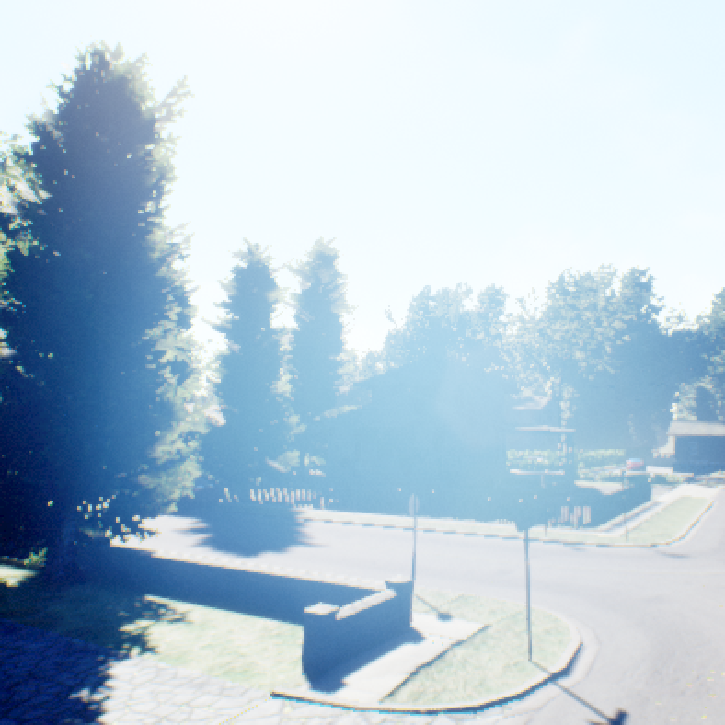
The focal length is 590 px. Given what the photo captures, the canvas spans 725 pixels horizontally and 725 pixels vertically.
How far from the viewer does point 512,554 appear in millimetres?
20330

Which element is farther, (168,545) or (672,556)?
(168,545)

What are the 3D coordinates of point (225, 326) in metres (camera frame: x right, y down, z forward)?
(-8.35, -2.46, 38.47)

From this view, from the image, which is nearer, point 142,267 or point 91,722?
point 91,722

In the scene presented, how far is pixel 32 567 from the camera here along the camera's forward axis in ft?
64.4

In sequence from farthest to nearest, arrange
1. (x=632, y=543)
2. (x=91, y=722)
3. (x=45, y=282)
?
1. (x=632, y=543)
2. (x=45, y=282)
3. (x=91, y=722)

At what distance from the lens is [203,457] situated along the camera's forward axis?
37328 mm

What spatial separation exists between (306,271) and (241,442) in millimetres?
33317

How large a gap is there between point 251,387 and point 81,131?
20.6m

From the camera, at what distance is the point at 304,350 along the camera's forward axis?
64.6m

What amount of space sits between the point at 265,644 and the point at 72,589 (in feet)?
23.7

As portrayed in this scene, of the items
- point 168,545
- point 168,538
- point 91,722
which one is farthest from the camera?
point 168,538

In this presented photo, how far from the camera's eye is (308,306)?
217ft

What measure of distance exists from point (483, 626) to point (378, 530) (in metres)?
13.7

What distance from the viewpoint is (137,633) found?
13.1 m

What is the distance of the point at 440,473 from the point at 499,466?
8.28 m

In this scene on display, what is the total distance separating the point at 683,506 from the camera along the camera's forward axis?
32682mm

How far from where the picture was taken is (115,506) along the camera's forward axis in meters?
17.0

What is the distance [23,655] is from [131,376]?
7.00m

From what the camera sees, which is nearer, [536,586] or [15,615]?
[15,615]

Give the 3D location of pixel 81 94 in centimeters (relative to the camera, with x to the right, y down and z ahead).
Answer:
(-836, -817, 1820)

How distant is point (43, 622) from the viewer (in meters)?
14.1

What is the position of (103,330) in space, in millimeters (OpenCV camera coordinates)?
(-7113, -1028, 17676)
